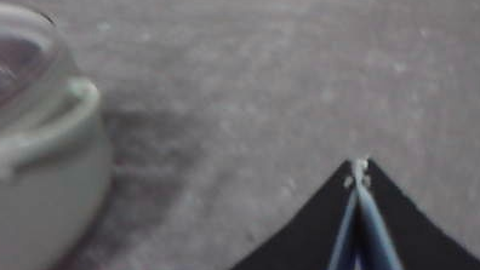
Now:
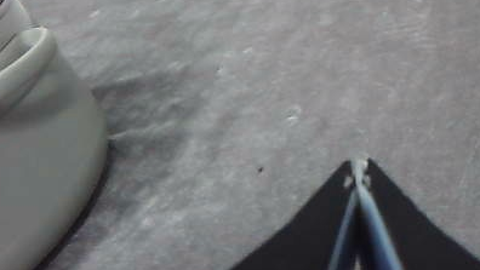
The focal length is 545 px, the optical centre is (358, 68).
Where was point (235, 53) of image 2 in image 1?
[239, 108]
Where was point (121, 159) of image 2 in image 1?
[119, 195]
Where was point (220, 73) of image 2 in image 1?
[222, 125]
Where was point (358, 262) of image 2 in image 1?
on the gripper
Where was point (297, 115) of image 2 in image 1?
[291, 188]
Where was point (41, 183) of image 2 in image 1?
[56, 219]
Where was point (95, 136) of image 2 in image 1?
[104, 174]
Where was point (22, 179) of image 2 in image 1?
[42, 214]
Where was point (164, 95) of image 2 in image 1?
[166, 135]
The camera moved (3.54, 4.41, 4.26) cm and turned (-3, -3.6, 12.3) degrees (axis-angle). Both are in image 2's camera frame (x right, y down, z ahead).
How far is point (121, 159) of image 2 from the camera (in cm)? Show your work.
In image 1: (119, 195)
Lens distortion: small
Corrected for the turn = (119, 195) rotated by (3, 3.6, -12.3) degrees = (189, 205)
Parallax in x = 189 - 121 = 68 px
Pixels from centre = 189 - 358 = -169 px
Depth = (focal length * move right - pixels from centre * move ahead) / parallax = (545 * 3.54 - (-169) * 4.26) / 68 = (1929.3 - (-719.94)) / 68 = 2649.24 / 68 = 39.0 cm
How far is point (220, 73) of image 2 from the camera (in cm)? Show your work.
In image 1: (222, 125)
Lens distortion: small
Corrected for the turn = (222, 125) rotated by (3, 3.6, -12.3) degrees = (270, 119)
Parallax in x = 270 - 220 = 50 px
Pixels from centre = 270 - 358 = -88 px
Depth = (focal length * move right - pixels from centre * move ahead) / parallax = (545 * 3.54 - (-88) * 4.26) / 50 = (1929.3 - (-374.88)) / 50 = 2304.18 / 50 = 46.1 cm
